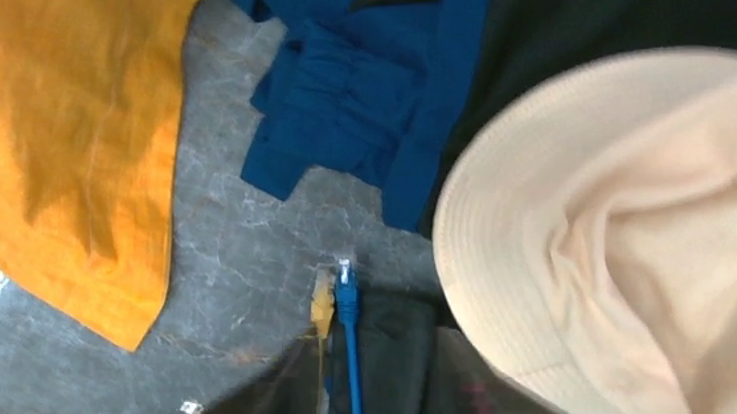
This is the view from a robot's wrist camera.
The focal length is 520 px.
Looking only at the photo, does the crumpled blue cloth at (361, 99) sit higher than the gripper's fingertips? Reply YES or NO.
YES.

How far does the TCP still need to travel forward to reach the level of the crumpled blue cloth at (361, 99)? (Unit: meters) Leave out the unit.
0.152

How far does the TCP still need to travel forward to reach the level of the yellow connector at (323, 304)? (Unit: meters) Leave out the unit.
0.110

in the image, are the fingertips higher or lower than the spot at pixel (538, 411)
Higher.

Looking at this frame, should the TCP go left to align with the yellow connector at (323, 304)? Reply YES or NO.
YES.

